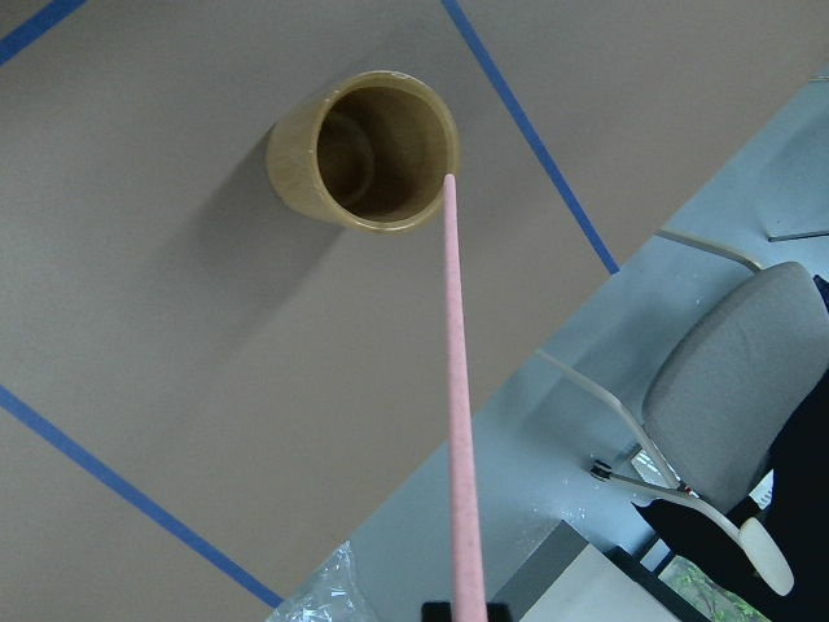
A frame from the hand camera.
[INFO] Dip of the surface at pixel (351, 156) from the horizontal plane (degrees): 2 deg
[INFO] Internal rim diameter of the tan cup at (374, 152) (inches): 3.0 inches
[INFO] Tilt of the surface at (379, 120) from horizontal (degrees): 89 deg
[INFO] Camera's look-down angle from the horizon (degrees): 65 deg
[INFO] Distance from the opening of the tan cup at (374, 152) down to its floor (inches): 5.0 inches
